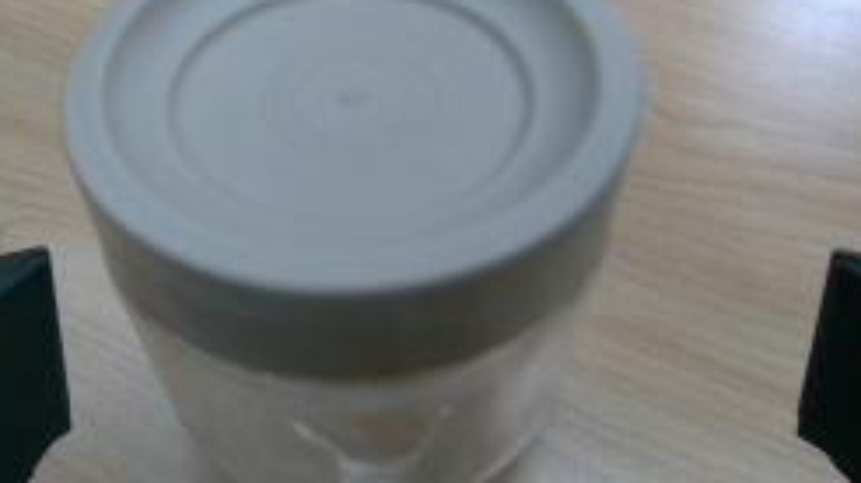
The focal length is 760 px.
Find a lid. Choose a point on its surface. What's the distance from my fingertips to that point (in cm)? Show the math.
Where the fingertips would meet: pixel (422, 289), depth ~ 11.2 cm
Lid: pixel (351, 85), depth ~ 11.1 cm
Ahead = object depth - fingertip depth = 11.1 - 11.2 = -0.1 cm
Right of the fingertips ~ -1.0 cm
Down from the fingertips ~ -3.0 cm
Total distance = sqrt(ahead**2 + right**2 + down**2) = sqrt((-0.1)**2 + (-1.0)**2 + (-3.0)**2) = 3.2 cm
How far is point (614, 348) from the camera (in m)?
0.173
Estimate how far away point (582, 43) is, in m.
0.106
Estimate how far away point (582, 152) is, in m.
0.092
